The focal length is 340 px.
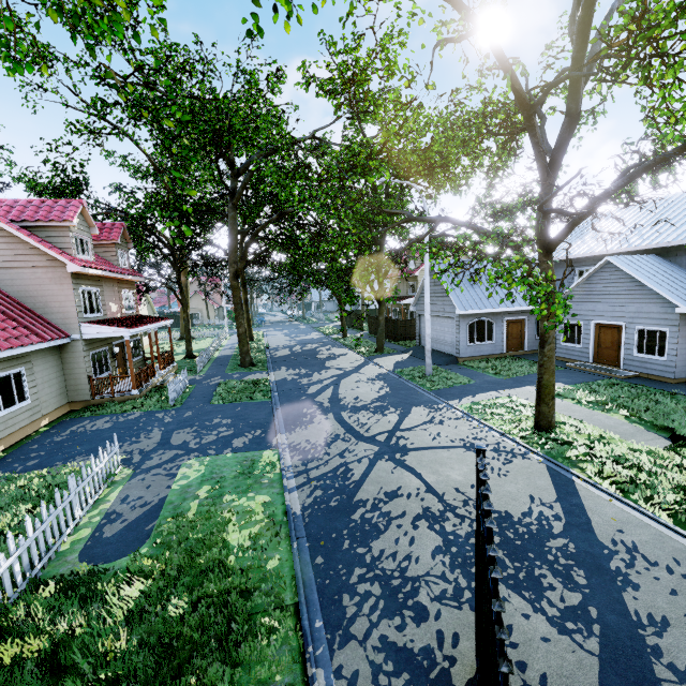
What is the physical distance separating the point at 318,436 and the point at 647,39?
12265 mm

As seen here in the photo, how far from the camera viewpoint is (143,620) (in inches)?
199

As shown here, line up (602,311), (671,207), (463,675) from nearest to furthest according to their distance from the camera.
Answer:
(463,675), (602,311), (671,207)

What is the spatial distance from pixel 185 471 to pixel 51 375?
31.3 feet

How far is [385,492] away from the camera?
8.25 metres

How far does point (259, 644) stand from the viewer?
4.83 m

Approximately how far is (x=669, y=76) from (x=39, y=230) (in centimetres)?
2093

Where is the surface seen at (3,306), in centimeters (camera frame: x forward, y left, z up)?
(1340, 1325, 144)

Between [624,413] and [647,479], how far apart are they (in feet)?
14.3

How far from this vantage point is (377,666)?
14.6ft

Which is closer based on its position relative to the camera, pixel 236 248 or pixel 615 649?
pixel 615 649

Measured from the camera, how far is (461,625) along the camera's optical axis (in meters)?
4.91

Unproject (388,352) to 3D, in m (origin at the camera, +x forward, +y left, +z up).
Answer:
(26.66, -3.54, -0.71)

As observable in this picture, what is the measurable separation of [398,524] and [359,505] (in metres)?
1.05

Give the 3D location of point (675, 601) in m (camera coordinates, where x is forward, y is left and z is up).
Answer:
(5.09, -4.94, -3.84)

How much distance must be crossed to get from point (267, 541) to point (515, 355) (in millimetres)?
20238

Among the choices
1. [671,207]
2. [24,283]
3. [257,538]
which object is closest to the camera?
[257,538]

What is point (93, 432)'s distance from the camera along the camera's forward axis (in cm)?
1256

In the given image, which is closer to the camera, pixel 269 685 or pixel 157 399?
pixel 269 685

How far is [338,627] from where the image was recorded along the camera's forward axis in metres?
4.99

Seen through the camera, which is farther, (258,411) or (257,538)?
(258,411)

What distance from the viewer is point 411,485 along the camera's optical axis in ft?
27.9

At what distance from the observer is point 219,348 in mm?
33250
